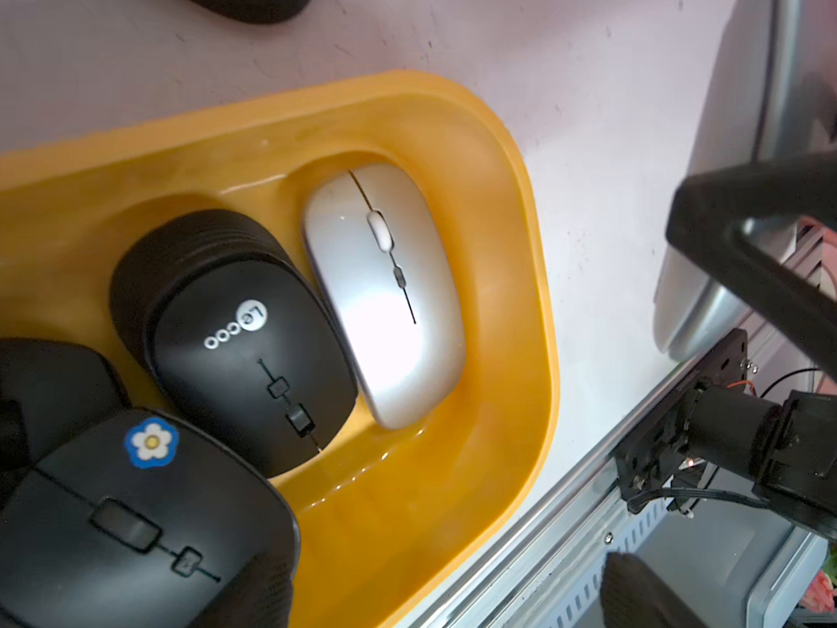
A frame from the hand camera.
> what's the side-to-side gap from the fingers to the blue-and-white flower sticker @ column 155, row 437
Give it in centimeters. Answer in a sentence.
The left-right offset of the blue-and-white flower sticker @ column 155, row 437 with respect to the end effector is 8.1 centimeters to the left.
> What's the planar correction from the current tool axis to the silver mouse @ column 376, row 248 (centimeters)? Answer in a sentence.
In the gripper's frame, pointing the fingers straight at the silver mouse @ column 376, row 248 calls for a shift of 2.6 centimeters to the left and 3.5 centimeters up.
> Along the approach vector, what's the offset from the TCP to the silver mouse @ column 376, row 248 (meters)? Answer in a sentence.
In the pointing direction, the distance still to close between the jaws and the silver mouse @ column 376, row 248 is 0.107 meters.
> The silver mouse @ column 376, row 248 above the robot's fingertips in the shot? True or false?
True.
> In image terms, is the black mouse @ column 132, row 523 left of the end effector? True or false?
true
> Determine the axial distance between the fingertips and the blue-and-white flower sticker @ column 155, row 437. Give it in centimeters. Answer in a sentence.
The fingertips would draw level with the blue-and-white flower sticker @ column 155, row 437 after a forward move of 3.7 centimeters.
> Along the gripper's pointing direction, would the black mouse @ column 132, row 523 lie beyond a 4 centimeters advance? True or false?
false
